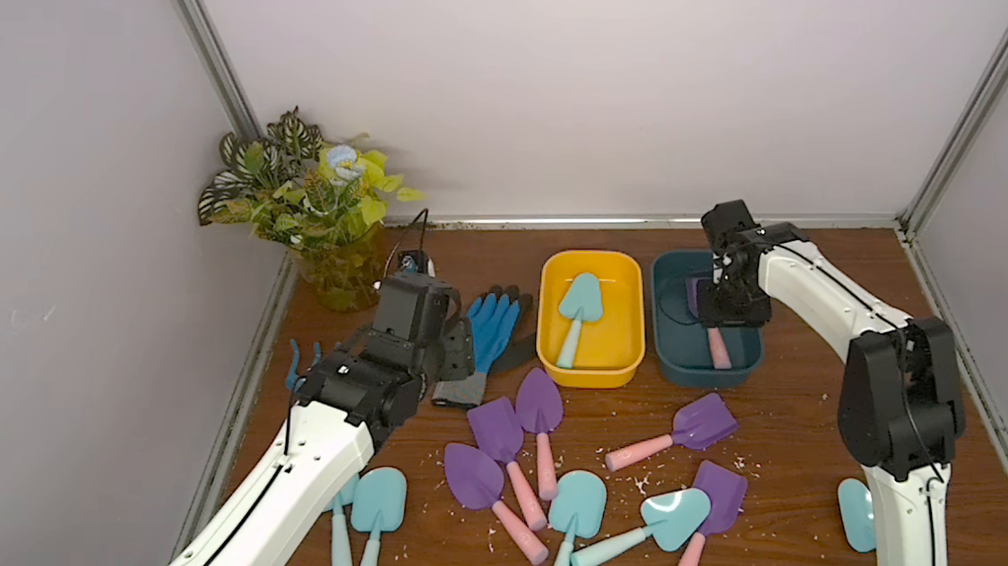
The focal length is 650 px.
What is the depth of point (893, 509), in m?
0.611
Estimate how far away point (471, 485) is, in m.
0.907
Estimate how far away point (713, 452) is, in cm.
94.2
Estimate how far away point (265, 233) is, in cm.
96.9
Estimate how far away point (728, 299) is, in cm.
87.0
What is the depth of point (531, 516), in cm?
85.6
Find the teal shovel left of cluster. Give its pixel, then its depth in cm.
(583, 300), 110.5 cm
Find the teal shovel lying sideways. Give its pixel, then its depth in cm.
(671, 517), 87.6 cm
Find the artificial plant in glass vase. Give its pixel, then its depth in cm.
(328, 200), 99.7 cm
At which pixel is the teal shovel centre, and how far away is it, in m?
(574, 512), 0.881 m
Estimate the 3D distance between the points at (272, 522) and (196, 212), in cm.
66.2
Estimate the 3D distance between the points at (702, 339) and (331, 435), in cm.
66.6
